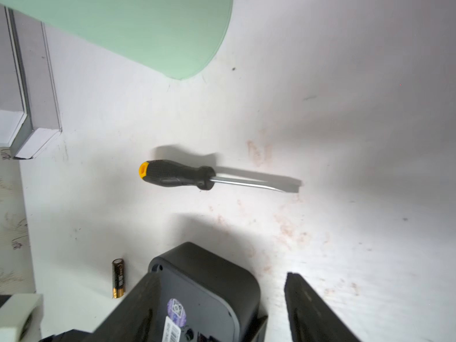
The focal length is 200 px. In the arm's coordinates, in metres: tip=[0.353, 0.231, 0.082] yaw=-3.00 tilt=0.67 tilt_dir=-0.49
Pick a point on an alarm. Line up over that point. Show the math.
Alarm: at (203, 270)
Where the gripper would land: (271, 231)
Error right in the image ≈ -0.050 m
Error up in the image ≈ -0.034 m
Image right, in the arm's axes = (cos(yaw), sin(yaw)) = (cos(-3.00), sin(-3.00)) = (-0.990, -0.141)
Image up, in the arm's axes = (-sin(yaw), cos(yaw)) = (0.141, -0.990)
Move = error right * image right + error up * image up = -0.050 * (-0.990, -0.141) + (-0.034) * (0.141, -0.990) = (0.045, 0.041) m
Target = tip + move = (0.353, 0.231) + (0.045, 0.041) = (0.398, 0.272) m
Distance to move = sqrt(0.045^2 + 0.041^2) = 0.061 m
Lined up before moving (within 0.02 m)? 0.061 >= 0.02, so no
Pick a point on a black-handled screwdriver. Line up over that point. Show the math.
Black-handled screwdriver: at (173, 174)
Where the gripper would land: (271, 231)
Error right in the image ≈ -0.086 m
Error up in the image ≈ 0.042 m
Image right, in the arm's axes = (cos(yaw), sin(yaw)) = (cos(-3.00), sin(-3.00)) = (-0.990, -0.141)
Image up, in the arm's axes = (-sin(yaw), cos(yaw)) = (0.141, -0.990)
Move = error right * image right + error up * image up = -0.086 * (-0.990, -0.141) + 0.042 * (0.141, -0.990) = (0.091, -0.029) m
Target = tip + move = (0.353, 0.231) + (0.091, -0.029) = (0.444, 0.202) m
Distance to move = sqrt(0.091^2 + (-0.029)^2) = 0.096 m
Lined up before moving (within 0.02 m)? 0.096 >= 0.02, so no
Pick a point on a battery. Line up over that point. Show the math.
Battery: at (118, 278)
Where the gripper would land: (271, 231)
Error right in the image ≈ -0.208 m
Error up in the image ≈ -0.102 m
Image right, in the arm's axes = (cos(yaw), sin(yaw)) = (cos(-3.00), sin(-3.00)) = (-0.990, -0.141)
Image up, in the arm's axes = (-sin(yaw), cos(yaw)) = (0.141, -0.990)
Move = error right * image right + error up * image up = -0.208 * (-0.990, -0.141) + (-0.102) * (0.141, -0.990) = (0.192, 0.130) m
Target = tip + move = (0.353, 0.231) + (0.192, 0.130) = (0.545, 0.361) m
Distance to move = sqrt(0.192^2 + 0.130^2) = 0.232 m
Lined up before moving (within 0.02 m)? 0.232 >= 0.02, so no
